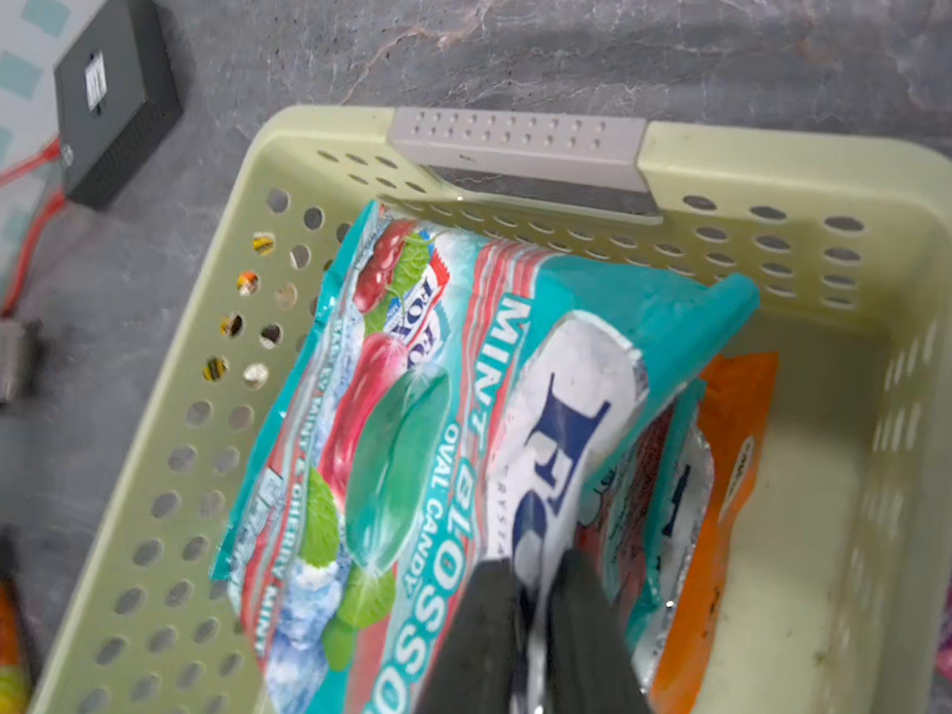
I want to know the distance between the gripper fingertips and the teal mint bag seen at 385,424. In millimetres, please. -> 63
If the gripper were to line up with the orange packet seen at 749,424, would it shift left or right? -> right
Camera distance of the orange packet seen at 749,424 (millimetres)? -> 169
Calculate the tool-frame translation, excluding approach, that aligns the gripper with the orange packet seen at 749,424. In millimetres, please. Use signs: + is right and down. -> 66, 22
